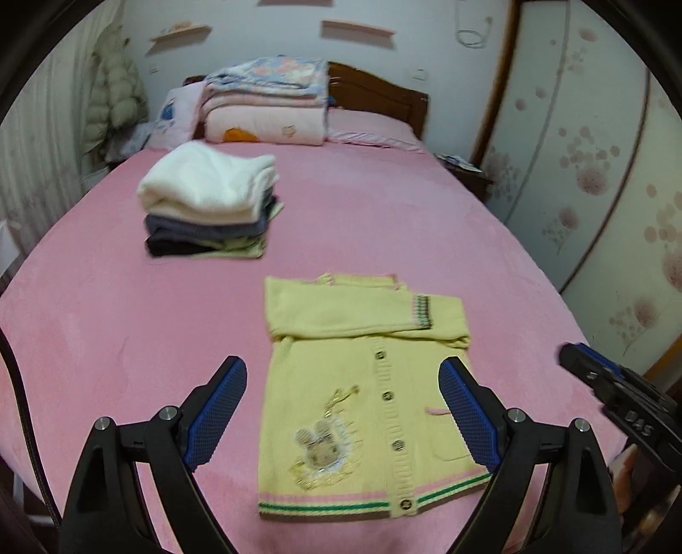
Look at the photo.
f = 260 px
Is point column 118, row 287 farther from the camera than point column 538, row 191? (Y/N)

N

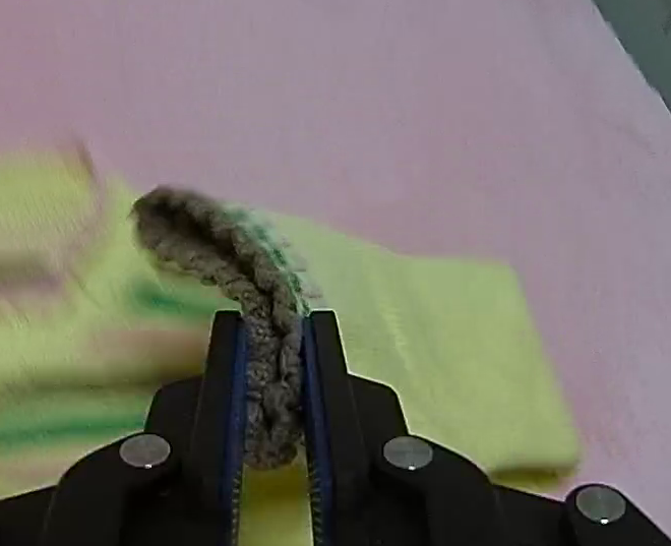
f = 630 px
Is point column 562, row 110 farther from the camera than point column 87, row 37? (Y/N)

Y

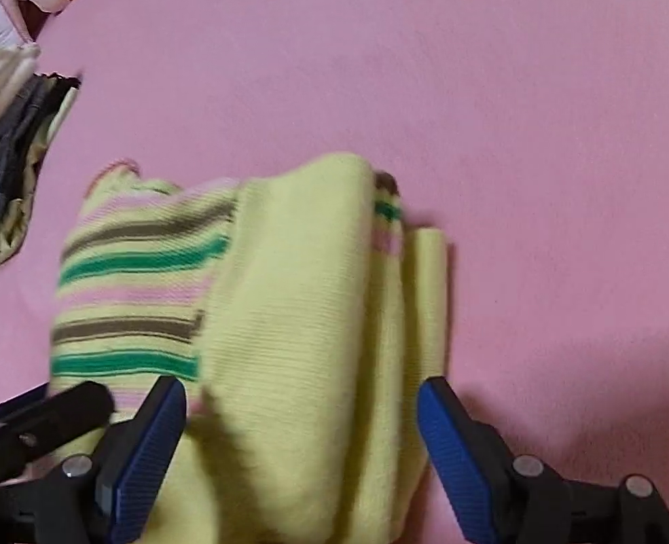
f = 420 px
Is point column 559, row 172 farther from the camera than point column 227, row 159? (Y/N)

N

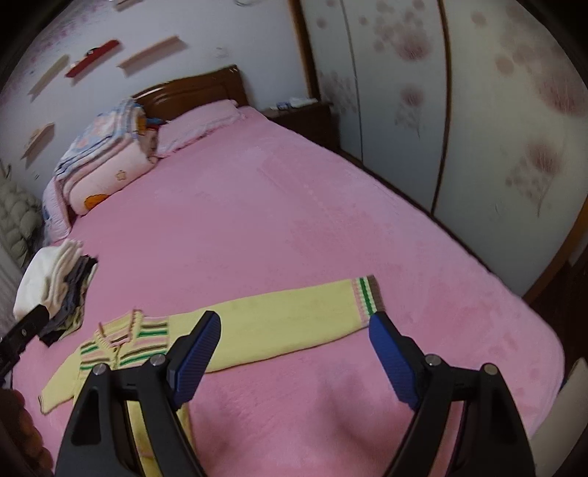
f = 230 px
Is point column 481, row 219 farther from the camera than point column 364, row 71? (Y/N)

N

